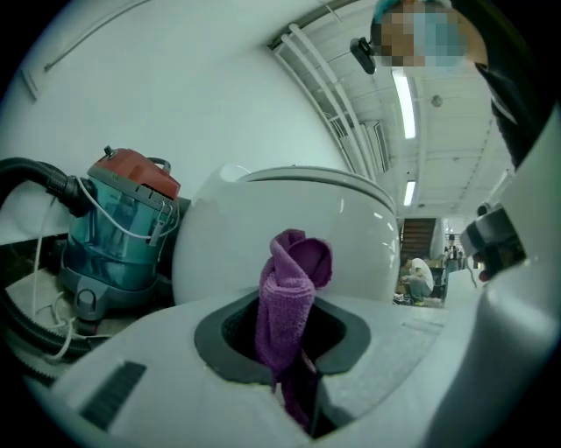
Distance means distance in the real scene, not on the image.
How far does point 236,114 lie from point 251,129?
0.552 ft

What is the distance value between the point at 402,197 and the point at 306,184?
467.1cm

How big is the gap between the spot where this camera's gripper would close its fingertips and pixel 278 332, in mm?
49

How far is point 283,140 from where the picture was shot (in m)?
1.188

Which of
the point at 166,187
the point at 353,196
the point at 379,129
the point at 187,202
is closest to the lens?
the point at 353,196

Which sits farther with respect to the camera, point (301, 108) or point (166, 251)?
point (301, 108)

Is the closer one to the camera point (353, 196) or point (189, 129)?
point (353, 196)

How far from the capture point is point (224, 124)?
2.477ft

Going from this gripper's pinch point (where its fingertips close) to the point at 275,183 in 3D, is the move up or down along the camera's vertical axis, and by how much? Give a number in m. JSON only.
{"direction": "up", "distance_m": 0.111}

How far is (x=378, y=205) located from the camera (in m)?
0.156

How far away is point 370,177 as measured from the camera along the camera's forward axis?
2742mm

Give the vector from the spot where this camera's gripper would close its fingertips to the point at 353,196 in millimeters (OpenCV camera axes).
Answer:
(85, -85, 47)

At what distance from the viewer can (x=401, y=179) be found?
8.874 ft

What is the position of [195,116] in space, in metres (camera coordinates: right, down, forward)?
(-0.533, -0.648, 0.604)

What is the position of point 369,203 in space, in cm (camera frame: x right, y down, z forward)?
(11.5, -2.3, 15.4)

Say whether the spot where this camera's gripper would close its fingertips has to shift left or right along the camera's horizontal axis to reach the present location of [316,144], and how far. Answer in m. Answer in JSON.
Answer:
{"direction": "right", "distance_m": 0.472}

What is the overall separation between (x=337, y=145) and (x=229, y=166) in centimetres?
250.6

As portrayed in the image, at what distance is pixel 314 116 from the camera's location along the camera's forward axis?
5.506 feet

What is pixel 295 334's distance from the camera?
6.3 centimetres

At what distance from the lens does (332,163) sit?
204.4 centimetres

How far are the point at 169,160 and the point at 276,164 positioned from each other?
0.823 metres

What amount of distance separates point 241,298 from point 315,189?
0.508 feet

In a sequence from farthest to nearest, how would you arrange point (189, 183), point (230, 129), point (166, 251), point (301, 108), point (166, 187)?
point (301, 108), point (230, 129), point (189, 183), point (166, 251), point (166, 187)

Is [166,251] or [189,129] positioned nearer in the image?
[166,251]

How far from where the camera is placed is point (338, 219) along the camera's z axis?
0.484ft

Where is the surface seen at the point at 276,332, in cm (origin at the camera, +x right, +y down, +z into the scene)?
(-0.3, 6.5, 6.4)

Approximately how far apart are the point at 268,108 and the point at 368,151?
2176 mm
